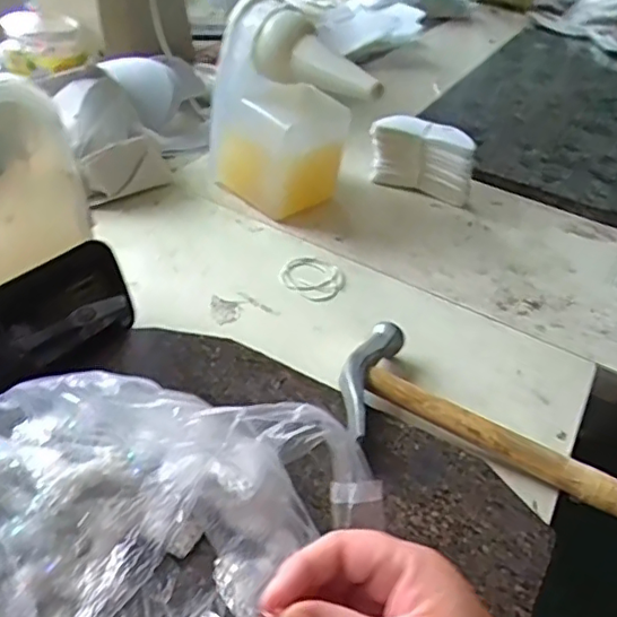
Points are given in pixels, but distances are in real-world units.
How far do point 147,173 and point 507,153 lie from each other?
1.599 ft

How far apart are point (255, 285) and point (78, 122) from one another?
27.1 centimetres

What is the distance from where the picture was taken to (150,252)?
23.89 inches

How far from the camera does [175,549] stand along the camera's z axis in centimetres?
35.9

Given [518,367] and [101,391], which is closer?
[101,391]

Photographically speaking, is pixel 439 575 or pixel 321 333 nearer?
pixel 439 575

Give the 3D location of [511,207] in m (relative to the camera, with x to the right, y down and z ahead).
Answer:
(0.257, -0.128, 0.810)

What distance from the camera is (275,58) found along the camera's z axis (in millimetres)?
637

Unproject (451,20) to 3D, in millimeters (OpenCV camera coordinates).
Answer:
(331, -666, 1485)

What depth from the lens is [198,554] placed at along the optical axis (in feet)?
1.20

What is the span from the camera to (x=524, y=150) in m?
0.90

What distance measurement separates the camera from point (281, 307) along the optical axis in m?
0.58

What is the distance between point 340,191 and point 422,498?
42.2 cm

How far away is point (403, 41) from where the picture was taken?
3.987ft

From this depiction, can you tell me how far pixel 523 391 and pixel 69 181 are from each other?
397 mm

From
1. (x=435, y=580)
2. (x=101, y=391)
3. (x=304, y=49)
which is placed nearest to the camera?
(x=435, y=580)

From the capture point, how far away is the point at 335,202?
74.3 cm

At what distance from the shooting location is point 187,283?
0.58 metres

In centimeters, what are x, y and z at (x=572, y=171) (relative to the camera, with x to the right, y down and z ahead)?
(36.7, -19.1, 88.9)

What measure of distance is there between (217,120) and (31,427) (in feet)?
1.44

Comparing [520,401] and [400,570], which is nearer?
[400,570]

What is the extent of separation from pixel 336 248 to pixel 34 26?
604 mm

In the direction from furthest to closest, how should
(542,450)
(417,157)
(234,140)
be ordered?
(417,157)
(234,140)
(542,450)
